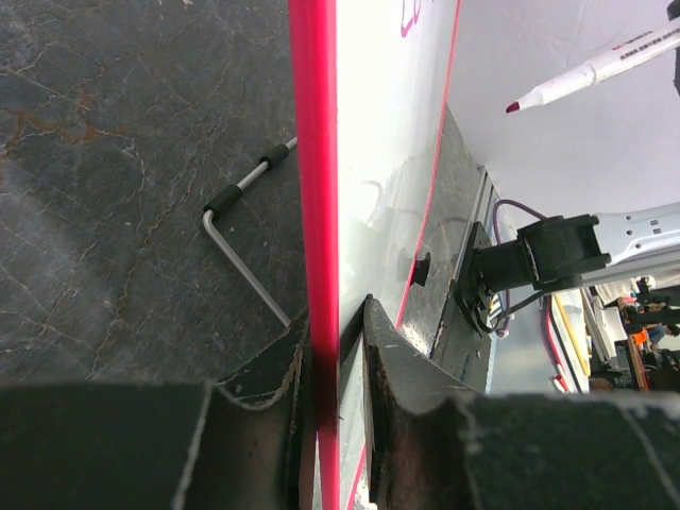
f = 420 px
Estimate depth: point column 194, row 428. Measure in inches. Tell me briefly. 1.3 in or so.
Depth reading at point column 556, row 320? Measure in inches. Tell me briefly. The camera is 34.3 in from point column 556, row 320.
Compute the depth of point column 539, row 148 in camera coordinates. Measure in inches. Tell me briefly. It's about 29.6 in away.
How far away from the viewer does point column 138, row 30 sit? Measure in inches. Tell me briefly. 9.1 in.
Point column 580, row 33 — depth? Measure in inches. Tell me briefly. Maybe 24.9 in.
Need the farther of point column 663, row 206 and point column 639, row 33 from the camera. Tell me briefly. Probably point column 639, row 33.
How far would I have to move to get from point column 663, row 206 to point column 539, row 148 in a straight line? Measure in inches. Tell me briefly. ~12.7 in
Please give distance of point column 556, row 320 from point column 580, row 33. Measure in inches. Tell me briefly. Looks like 21.2 in.
